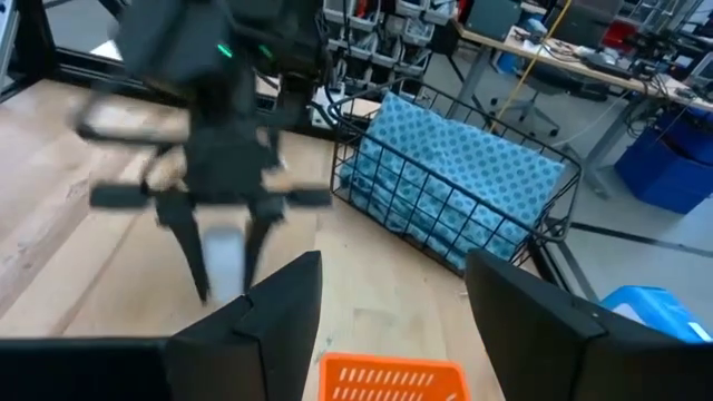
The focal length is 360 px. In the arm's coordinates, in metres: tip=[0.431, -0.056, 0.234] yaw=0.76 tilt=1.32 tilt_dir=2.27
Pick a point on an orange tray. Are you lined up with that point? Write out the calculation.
Orange tray: at (360, 378)
Spot straight below the gripper: below the image
Gap right in the image ≈ 0.038 m
Gap up in the image ≈ 0.067 m
Image right, in the arm's axes = (cos(yaw), sin(yaw)) = (cos(0.76), sin(0.76)) = (0.725, 0.689)
Image up, in the arm's axes = (-sin(yaw), cos(yaw)) = (-0.689, 0.725)
Move = gap right × image right + gap up × image up = 0.038 × (0.725, 0.689) + 0.067 × (-0.689, 0.725) = (-0.019, 0.075) m
Target = tip + move = (0.431, -0.056) + (-0.019, 0.075) = (0.412, 0.019) m
Distance to move = √((-0.019)² + 0.075²) = 0.077 m
Lined up (within 0.02 m)? 0.077 ≥ 0.02, so no
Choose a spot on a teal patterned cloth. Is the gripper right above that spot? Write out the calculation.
Teal patterned cloth: at (504, 173)
Spot straight below the gripper: below the image
Gap right in the image ≈ 0.216 m
Gap up in the image ≈ 0.332 m
Image right, in the arm's axes = (cos(yaw), sin(yaw)) = (cos(0.76), sin(0.76)) = (0.725, 0.689)
Image up, in the arm's axes = (-sin(yaw), cos(yaw)) = (-0.689, 0.725)
Move = gap right × image right + gap up × image up = 0.216 × (0.725, 0.689) + 0.332 × (-0.689, 0.725) = (-0.072, 0.390) m
Target = tip + move = (0.431, -0.056) + (-0.072, 0.390) = (0.359, 0.334) m
Distance to move = √((-0.072)² + 0.390²) = 0.397 m
Lined up (within 0.02 m)? 0.397 ≥ 0.02, so no
